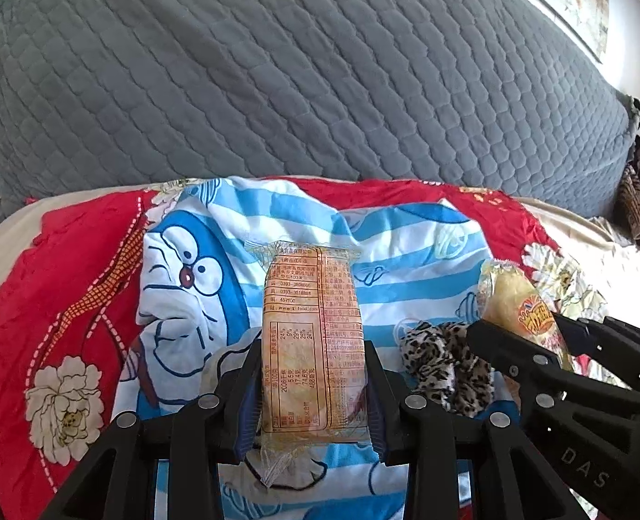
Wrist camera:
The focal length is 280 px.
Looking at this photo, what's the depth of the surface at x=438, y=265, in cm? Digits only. 25.2
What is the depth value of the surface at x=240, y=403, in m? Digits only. 0.073
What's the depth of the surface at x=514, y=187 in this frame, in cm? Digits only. 57.4
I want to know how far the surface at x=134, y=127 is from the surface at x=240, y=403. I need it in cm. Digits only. 47.1
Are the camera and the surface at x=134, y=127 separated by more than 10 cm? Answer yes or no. yes
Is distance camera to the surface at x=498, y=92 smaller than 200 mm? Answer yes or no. no
